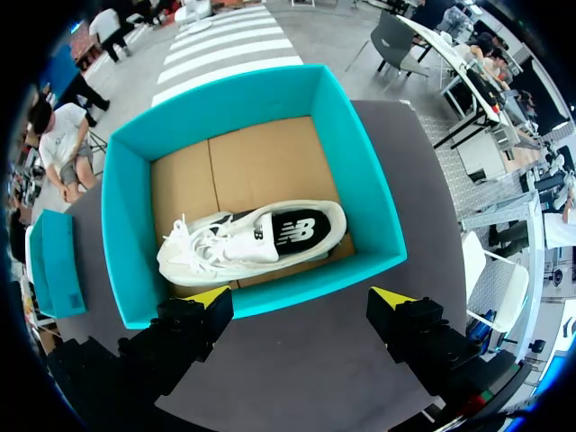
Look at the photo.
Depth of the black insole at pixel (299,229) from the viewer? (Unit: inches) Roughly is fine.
11
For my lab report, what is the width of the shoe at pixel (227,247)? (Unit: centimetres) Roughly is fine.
7
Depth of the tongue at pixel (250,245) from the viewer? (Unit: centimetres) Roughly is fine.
20
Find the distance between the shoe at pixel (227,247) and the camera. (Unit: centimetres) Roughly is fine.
21
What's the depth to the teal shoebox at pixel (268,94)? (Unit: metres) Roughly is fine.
0.25
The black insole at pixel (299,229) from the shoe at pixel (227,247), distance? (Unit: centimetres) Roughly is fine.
11
